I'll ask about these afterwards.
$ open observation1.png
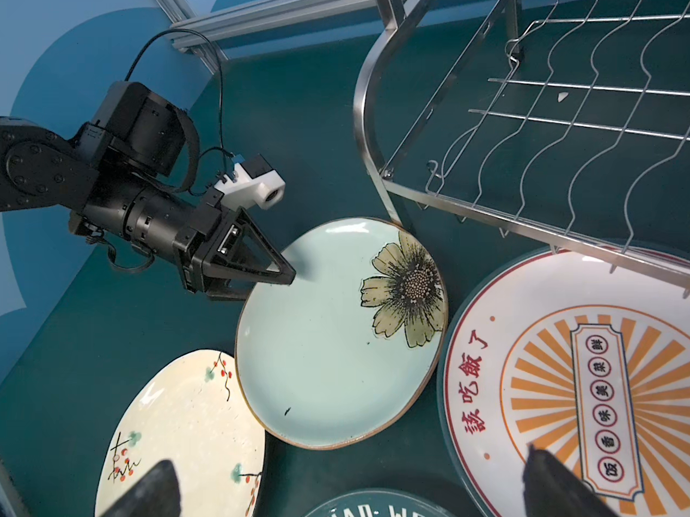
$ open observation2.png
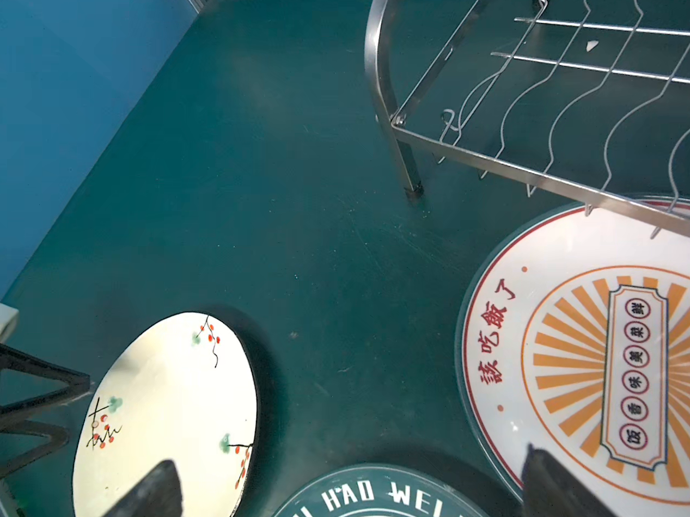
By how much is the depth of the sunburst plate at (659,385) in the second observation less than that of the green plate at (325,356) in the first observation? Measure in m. 0.123
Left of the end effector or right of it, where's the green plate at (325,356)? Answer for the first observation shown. left
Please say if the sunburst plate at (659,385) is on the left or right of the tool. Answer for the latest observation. right
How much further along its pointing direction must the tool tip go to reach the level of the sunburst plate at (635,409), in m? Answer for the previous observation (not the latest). 0.098
